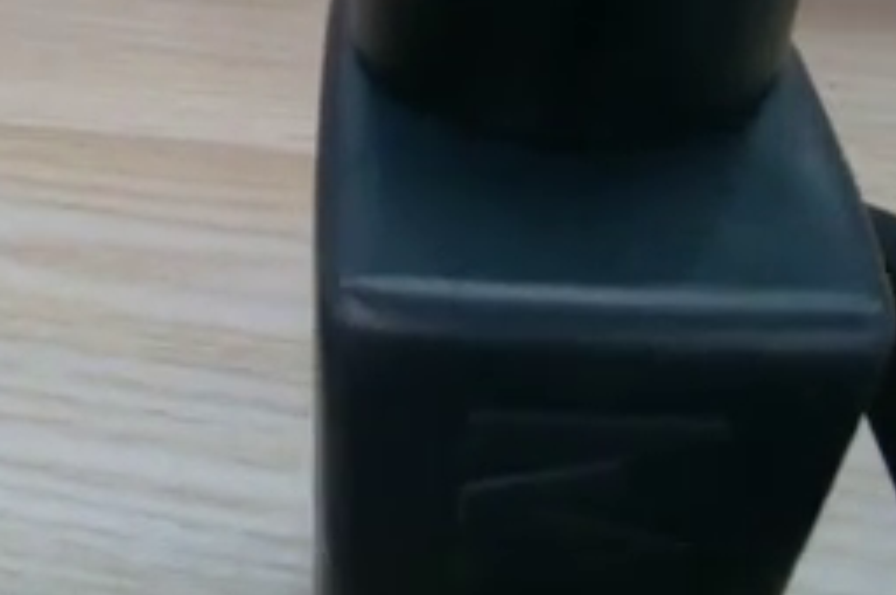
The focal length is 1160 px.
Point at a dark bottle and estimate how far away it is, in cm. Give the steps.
Position in the image: (614, 323)
Endpoints: (316, 258), (876, 261)
Span in the image = √((876 − 316)² + (261 − 258)²) = 560 px
Physical span ≈ 3.3 cm
Depth = focal length × physical span / span in the image = 1160 × 3.3 / 560 = 6.8 cm
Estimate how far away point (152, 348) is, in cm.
21.8
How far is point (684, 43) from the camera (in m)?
0.070
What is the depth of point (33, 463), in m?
0.198
